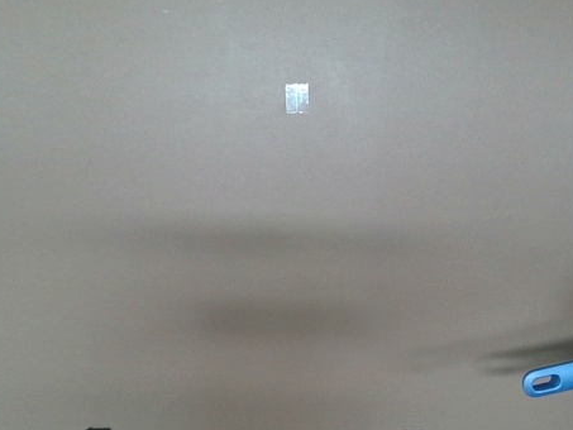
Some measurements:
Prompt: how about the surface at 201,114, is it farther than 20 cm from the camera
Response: Yes.

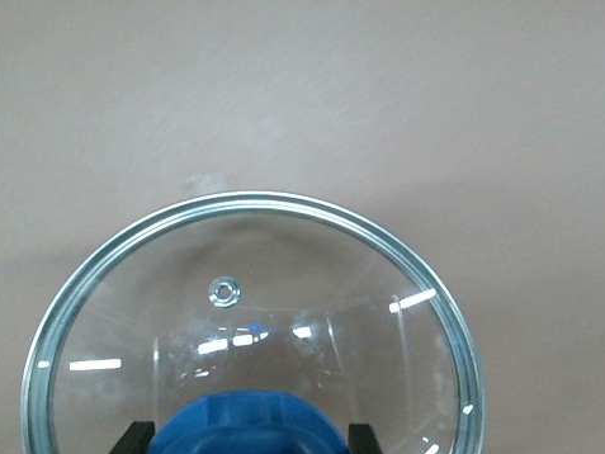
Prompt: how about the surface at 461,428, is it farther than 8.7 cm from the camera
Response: Yes.

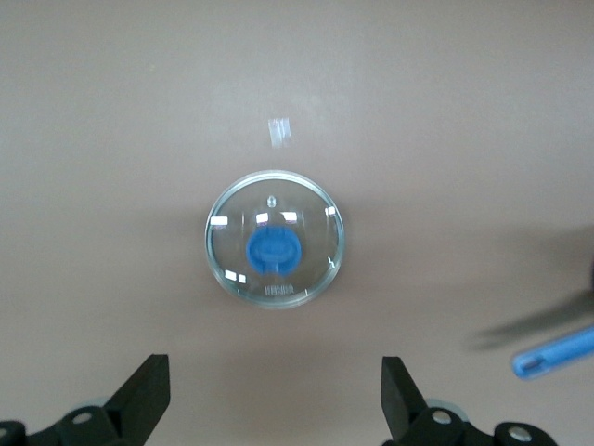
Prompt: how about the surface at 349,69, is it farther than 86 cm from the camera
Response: No.

